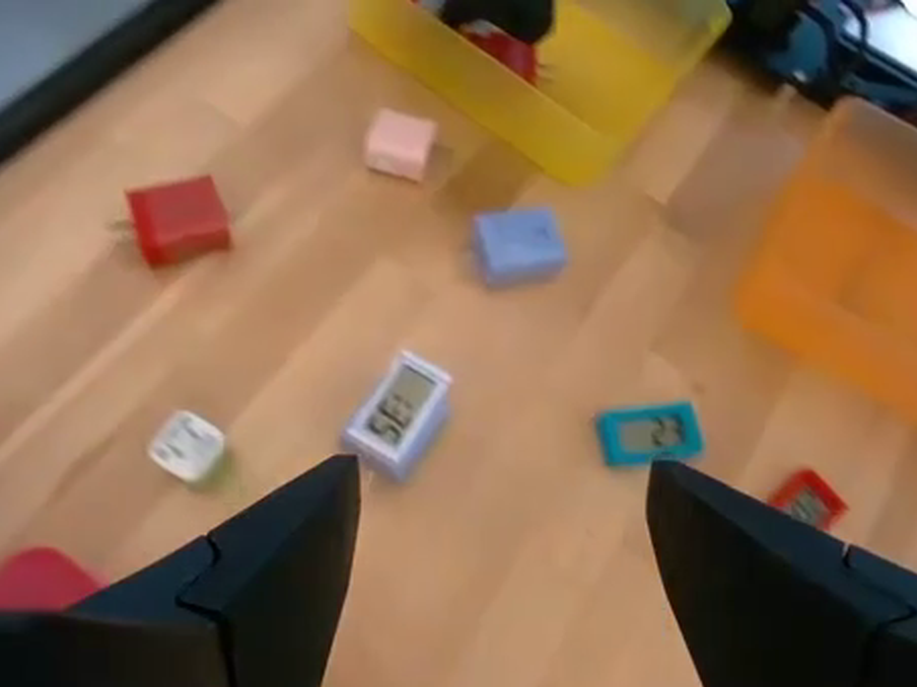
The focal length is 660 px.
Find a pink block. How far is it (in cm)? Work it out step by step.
Pixel: (400, 134)
Endpoints: (368, 136), (429, 152)
Size in the image = √((429 − 368)² + (152 − 136)²) = 63 px
True size ≈ 4.4 cm
Depth = focal length × true size / size in the image = 660 × 4.4 / 63 = 46.1 cm
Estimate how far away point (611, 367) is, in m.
0.45
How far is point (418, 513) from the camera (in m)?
0.40
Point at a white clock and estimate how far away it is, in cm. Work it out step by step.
Pixel: (396, 424)
Endpoints: (370, 460), (436, 368)
Size in the image = √((436 − 370)² + (460 − 368)²) = 113 px
True size ≈ 6.5 cm
Depth = focal length × true size / size in the image = 660 × 6.5 / 113 = 38.0 cm
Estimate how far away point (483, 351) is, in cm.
44.0
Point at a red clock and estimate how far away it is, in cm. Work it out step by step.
Pixel: (806, 497)
Endpoints: (786, 481), (830, 525)
Size in the image = √((830 − 786)² + (525 − 481)²) = 62 px
True size ≈ 3.8 cm
Depth = focal length × true size / size in the image = 660 × 3.8 / 62 = 40.5 cm
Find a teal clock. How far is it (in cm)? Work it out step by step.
Pixel: (648, 432)
Endpoints: (600, 440), (699, 428)
Size in the image = √((699 − 600)² + (440 − 428)²) = 100 px
True size ≈ 6.5 cm
Depth = focal length × true size / size in the image = 660 × 6.5 / 100 = 42.9 cm
